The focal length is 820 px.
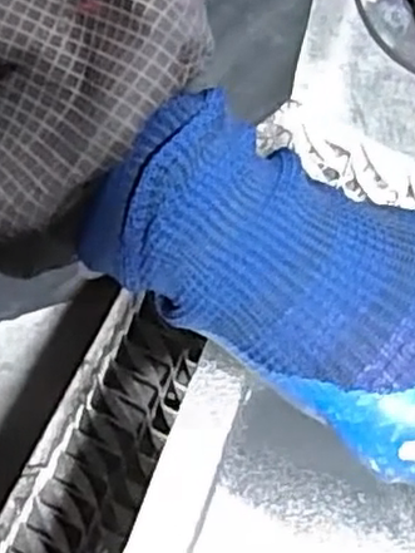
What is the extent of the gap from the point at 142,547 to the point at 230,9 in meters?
0.168

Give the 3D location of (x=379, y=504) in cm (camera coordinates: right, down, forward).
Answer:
(5.2, 6.8, 25.4)

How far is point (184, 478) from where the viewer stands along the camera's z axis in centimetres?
25.1

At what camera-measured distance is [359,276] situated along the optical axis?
7.76 inches

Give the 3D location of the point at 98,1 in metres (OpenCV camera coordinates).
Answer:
(-0.026, -0.065, 0.191)

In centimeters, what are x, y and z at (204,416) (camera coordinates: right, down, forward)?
(0.0, 4.2, 25.5)

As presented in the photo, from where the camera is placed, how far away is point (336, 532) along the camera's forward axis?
25.2 centimetres

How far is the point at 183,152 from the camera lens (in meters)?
0.194

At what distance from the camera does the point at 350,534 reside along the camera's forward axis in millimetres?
251

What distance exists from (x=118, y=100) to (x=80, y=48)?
2.4 cm

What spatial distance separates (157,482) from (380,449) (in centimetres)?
7.8

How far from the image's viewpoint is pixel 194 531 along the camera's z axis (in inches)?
9.78

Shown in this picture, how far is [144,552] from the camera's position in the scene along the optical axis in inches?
9.72

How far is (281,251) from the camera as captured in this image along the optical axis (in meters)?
0.195

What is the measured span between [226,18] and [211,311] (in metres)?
0.111

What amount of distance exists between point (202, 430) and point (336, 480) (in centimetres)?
4.5

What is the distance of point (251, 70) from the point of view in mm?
285

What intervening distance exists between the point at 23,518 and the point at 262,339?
0.808 feet
